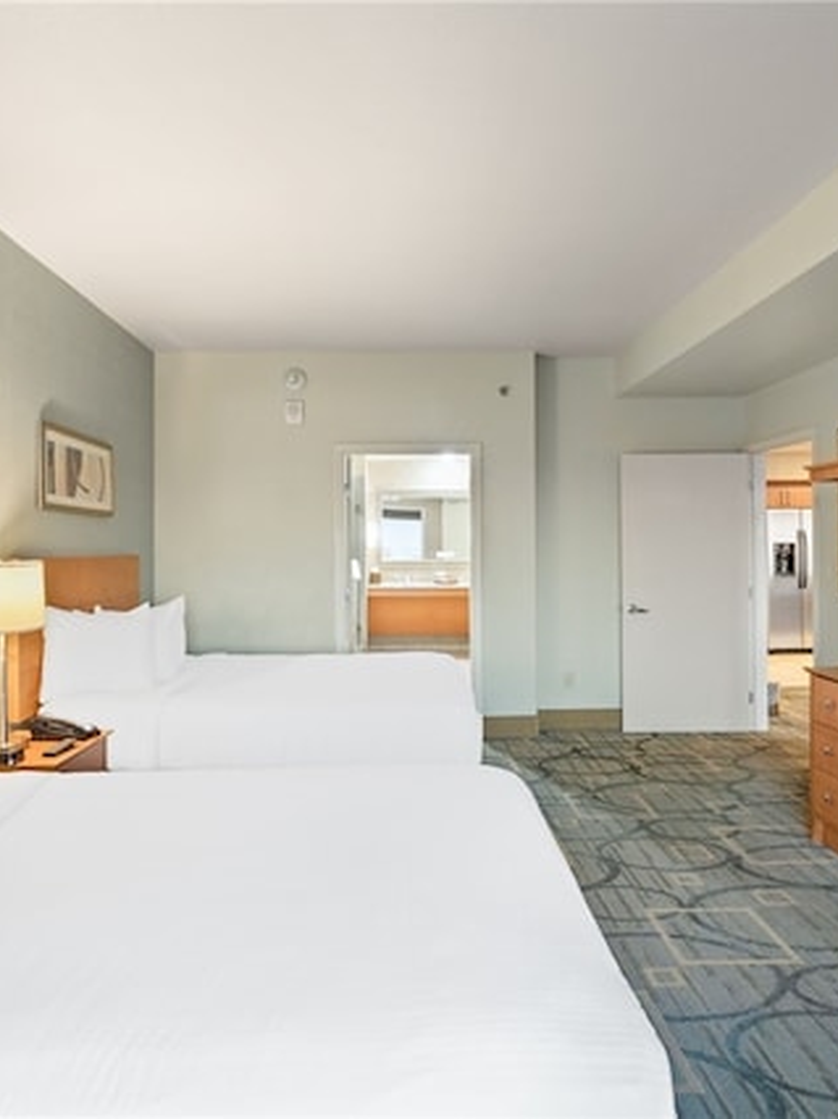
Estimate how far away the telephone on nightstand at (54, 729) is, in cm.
318.9
